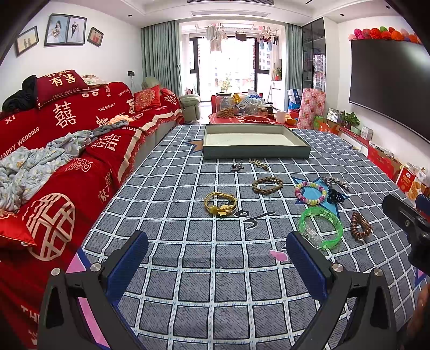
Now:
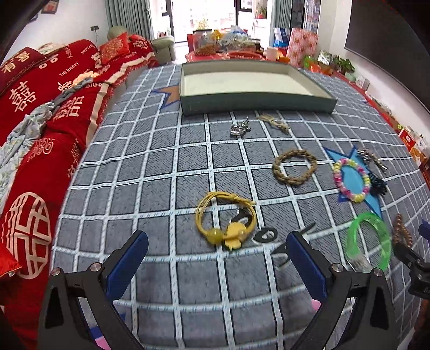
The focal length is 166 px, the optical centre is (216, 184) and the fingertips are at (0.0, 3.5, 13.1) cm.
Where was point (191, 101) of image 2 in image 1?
[209, 149]
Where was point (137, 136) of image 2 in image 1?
[174, 166]
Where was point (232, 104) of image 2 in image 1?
[235, 153]
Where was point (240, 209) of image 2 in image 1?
[229, 201]
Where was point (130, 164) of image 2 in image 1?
[169, 179]
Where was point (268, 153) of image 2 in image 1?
[251, 179]
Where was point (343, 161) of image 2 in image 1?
[304, 183]
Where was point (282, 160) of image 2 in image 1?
[259, 182]
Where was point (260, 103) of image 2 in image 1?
[254, 153]
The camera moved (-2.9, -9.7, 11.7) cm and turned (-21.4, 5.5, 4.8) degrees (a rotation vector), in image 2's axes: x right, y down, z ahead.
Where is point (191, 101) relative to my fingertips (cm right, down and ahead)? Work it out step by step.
Match in image 1: (209, 149)
Lens distortion: too large to triangulate
Estimated depth ≈ 21.4 cm
Right of the camera ≈ -3.6 cm
Down from the camera ≈ -11.8 cm
Offset = (right, down, depth) − fingertips = (-3.6, -11.8, 21.4) − (0.0, 3.5, 13.1) = (-3.6, -15.3, 8.3) cm
If I closed now, would that point be between the fingertips? no
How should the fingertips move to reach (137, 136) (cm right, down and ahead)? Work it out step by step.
Match in image 1: (174, 166)
Lens distortion: too large to triangulate
Estimated depth ≈ 21.7 cm
Right of the camera ≈ -11.7 cm
Down from the camera ≈ -7.0 cm
Offset = (right, down, depth) − fingertips = (-11.7, -7.0, 21.7) − (0.0, 3.5, 13.1) = (-11.7, -10.5, 8.6) cm
If I closed now, would that point be between the fingertips? no
